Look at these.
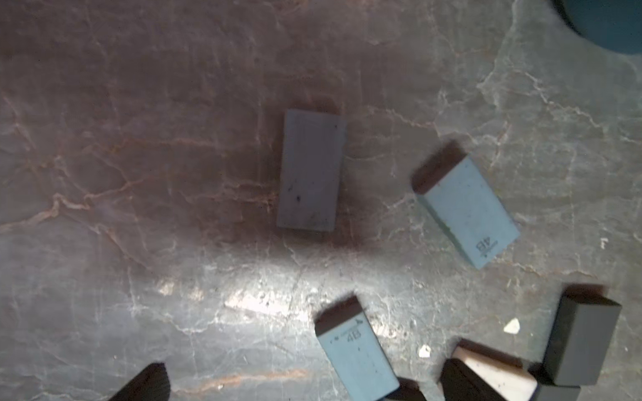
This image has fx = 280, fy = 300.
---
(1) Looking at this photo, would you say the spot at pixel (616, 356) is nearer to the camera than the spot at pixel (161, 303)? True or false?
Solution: false
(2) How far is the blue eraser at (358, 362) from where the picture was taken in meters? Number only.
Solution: 0.132
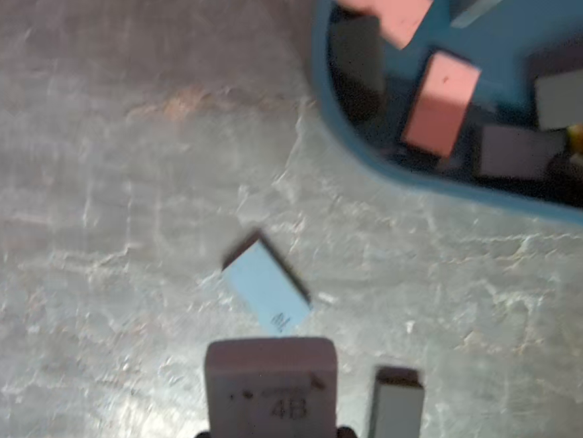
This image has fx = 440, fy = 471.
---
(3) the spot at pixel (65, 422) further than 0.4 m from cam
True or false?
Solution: false
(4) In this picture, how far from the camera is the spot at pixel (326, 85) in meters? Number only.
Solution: 0.164
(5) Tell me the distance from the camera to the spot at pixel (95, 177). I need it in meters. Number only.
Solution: 0.222
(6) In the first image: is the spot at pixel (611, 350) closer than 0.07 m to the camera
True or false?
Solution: false
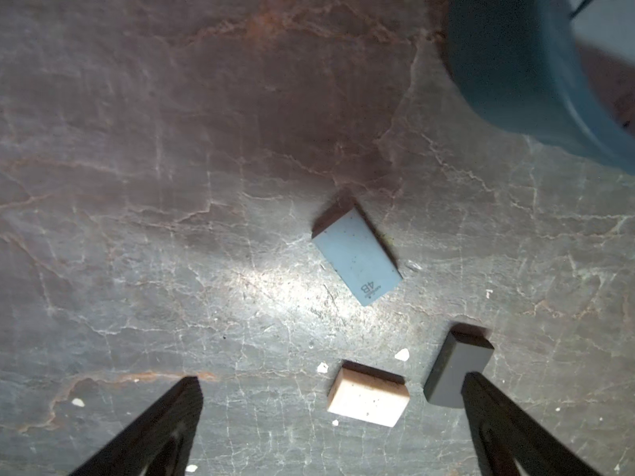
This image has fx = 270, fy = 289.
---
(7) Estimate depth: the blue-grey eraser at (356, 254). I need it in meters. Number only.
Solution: 0.127
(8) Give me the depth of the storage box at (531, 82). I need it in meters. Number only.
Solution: 0.062
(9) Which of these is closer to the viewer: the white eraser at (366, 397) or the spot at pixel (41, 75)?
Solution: spot at pixel (41, 75)
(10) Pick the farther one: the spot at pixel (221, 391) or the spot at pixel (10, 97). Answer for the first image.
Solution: spot at pixel (221, 391)
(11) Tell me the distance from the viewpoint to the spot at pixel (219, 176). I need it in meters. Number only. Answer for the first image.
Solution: 0.119
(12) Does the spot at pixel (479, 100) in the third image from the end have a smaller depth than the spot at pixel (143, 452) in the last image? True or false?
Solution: false
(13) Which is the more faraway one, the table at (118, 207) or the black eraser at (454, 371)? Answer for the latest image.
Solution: black eraser
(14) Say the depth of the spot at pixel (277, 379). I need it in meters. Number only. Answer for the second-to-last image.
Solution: 0.084
